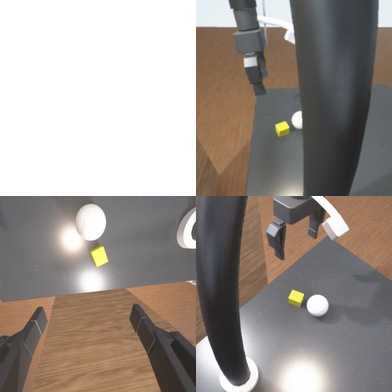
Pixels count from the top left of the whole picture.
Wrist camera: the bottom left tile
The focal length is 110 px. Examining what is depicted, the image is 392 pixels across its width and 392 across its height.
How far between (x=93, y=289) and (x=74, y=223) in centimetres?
15.9

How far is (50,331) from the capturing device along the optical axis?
0.61 meters

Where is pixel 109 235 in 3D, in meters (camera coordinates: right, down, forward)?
(0.025, -0.133, 0.242)

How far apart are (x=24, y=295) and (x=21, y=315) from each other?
3.495 ft

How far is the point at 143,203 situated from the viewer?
23.4 centimetres

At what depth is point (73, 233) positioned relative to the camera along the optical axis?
0.725 ft

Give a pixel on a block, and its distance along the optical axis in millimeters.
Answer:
[98, 256], 229 millimeters

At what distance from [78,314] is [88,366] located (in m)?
0.38

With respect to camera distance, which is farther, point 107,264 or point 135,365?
point 135,365

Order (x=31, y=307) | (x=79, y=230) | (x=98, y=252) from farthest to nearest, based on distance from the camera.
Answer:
(x=31, y=307) > (x=98, y=252) > (x=79, y=230)

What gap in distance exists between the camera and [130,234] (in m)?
0.25

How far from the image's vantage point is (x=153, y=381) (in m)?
0.42

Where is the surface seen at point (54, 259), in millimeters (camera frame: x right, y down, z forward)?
(-101, -80, 231)

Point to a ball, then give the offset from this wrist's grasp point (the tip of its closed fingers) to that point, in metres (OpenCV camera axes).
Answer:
(90, 222), offset (0.000, -0.143, 0.039)

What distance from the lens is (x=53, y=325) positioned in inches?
26.06

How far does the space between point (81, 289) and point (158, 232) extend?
23.0 centimetres

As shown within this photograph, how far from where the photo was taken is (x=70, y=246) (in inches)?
9.03

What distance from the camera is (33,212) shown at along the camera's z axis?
7.37 inches

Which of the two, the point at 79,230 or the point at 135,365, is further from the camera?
the point at 135,365
